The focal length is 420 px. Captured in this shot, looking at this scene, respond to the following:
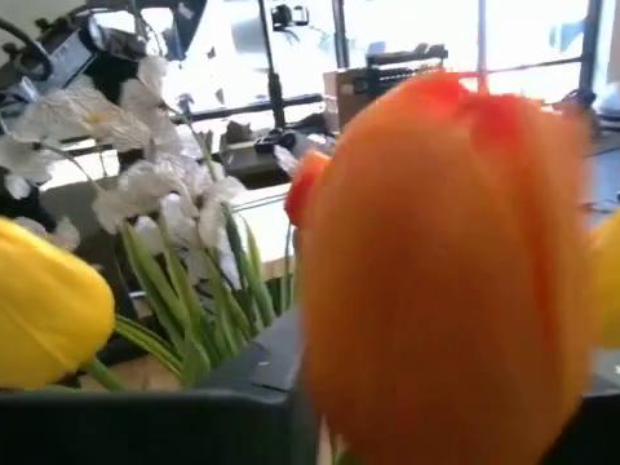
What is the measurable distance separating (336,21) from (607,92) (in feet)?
10.759

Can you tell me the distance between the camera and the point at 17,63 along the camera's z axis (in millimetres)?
395

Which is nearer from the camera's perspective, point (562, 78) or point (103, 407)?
point (103, 407)

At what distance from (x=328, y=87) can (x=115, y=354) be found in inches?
81.86

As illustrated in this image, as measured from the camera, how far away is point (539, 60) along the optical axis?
4245 mm

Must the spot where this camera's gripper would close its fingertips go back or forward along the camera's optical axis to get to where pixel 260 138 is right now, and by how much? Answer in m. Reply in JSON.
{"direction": "forward", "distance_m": 1.076}

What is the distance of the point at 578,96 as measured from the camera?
4.522 metres

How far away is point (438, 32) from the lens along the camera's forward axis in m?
3.735

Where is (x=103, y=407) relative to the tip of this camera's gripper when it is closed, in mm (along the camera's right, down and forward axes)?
(-37, -4, -71)

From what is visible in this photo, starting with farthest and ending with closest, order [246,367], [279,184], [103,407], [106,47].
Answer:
[279,184]
[106,47]
[246,367]
[103,407]

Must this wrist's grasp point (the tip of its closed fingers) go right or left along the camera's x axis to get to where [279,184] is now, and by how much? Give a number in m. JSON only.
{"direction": "left", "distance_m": 0.088}

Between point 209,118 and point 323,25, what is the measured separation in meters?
1.194

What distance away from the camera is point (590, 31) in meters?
4.265

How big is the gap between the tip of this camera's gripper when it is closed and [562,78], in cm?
539.6

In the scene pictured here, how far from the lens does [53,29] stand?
0.456 metres

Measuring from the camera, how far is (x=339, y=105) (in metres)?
2.345

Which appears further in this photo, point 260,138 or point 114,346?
point 260,138

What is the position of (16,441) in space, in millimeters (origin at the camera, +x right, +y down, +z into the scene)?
(-26, 18, 38)

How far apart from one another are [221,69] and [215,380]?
11.475ft

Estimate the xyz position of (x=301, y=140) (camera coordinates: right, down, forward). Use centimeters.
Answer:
(-1.9, -24.8, 113.0)

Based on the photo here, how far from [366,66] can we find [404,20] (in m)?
1.726

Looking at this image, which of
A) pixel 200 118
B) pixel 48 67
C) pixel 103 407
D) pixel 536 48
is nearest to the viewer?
pixel 103 407

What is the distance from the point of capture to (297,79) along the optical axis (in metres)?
3.474

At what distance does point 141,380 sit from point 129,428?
57.6cm

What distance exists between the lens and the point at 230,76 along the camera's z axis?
3.282 m

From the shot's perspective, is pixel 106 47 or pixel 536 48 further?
pixel 536 48

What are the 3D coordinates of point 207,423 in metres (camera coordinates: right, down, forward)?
(-0.009, 0.016, 0.036)
